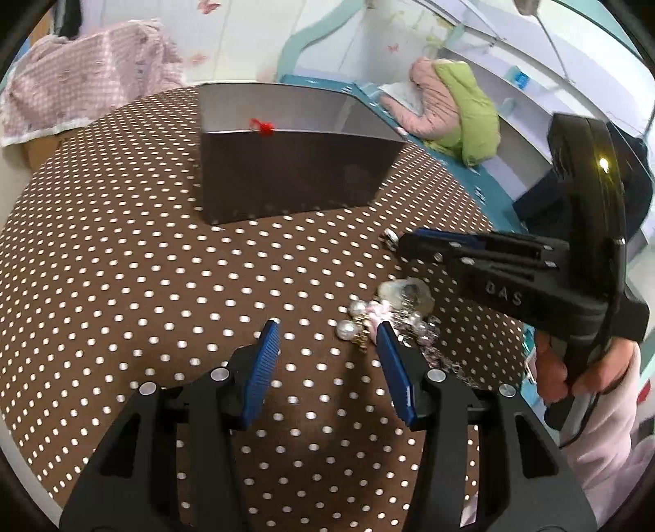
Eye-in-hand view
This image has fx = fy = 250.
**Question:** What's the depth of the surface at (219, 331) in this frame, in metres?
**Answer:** 0.12 metres

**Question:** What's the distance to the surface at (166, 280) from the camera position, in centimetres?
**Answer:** 12 centimetres

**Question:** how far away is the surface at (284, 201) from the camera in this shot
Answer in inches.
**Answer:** 7 inches

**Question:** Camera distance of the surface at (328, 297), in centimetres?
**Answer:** 15 centimetres

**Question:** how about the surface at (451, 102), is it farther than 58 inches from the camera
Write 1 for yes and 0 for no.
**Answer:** 0

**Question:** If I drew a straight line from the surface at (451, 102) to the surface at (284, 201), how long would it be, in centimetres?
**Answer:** 129 centimetres

